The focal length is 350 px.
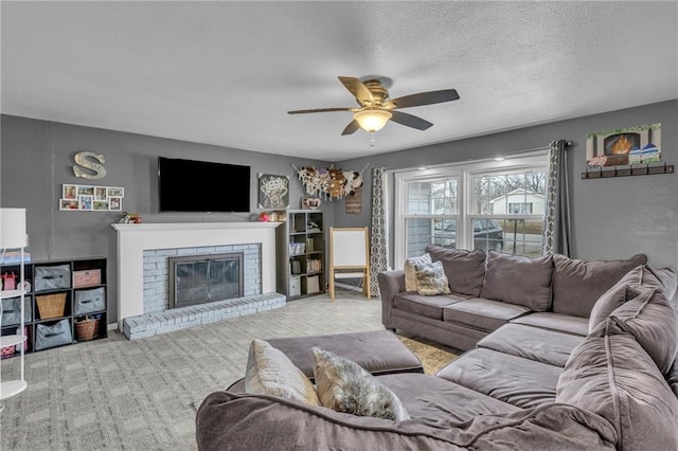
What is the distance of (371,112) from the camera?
8.52 ft

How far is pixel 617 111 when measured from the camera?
11.3 feet

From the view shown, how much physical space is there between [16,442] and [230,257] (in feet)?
10.4

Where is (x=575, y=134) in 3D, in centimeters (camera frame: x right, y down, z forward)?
(249, -95, 373)

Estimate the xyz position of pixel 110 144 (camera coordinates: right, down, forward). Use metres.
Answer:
(-2.70, -0.96, 4.19)

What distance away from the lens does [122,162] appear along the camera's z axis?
168 inches

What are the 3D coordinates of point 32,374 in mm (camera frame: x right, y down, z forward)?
(-2579, 1252, 2979)

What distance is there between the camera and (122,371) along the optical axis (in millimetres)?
3059

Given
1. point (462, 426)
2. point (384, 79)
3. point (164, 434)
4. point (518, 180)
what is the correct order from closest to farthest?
point (462, 426), point (164, 434), point (384, 79), point (518, 180)

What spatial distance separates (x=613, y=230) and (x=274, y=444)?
4002 mm

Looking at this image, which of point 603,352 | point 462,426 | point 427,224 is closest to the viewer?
point 462,426

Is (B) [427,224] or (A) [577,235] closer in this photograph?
(A) [577,235]

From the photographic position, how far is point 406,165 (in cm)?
549

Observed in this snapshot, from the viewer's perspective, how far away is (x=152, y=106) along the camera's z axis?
10.9ft

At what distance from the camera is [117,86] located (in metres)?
2.80

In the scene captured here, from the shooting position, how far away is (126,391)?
2699mm

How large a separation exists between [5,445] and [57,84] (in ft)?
8.16

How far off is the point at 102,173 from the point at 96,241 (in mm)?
802

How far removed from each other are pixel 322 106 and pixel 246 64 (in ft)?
3.40

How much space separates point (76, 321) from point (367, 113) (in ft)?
12.2

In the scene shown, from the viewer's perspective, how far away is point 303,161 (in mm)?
6176

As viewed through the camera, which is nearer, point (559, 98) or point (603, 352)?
point (603, 352)
